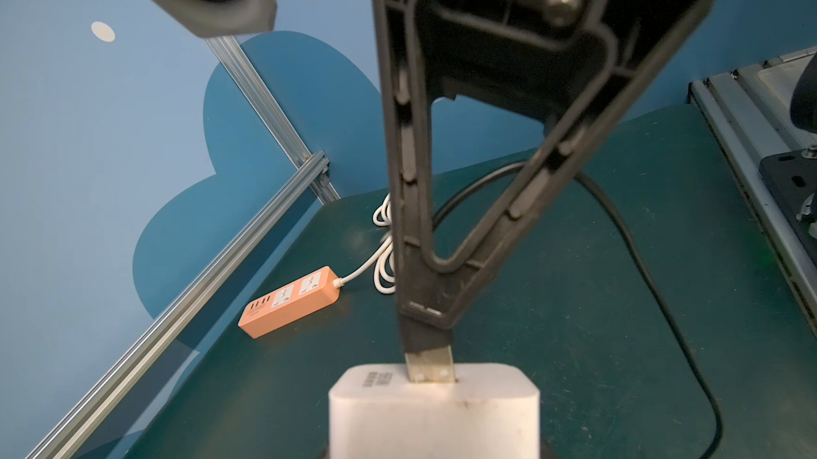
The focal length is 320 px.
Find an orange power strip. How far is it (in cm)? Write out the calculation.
Position in the image: (310, 293)
Opposite edges: (239, 326), (333, 282)
Size in pixels = sqrt((333 - 239)^2 + (326 - 282)^2) = 104 px
Physical size: about 15.1 cm
Depth = focal length * physical size / size in pixels = 320 * 15.1 / 104 = 46.5 cm
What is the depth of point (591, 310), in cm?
28.1
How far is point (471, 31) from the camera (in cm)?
6.3
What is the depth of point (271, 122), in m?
0.648
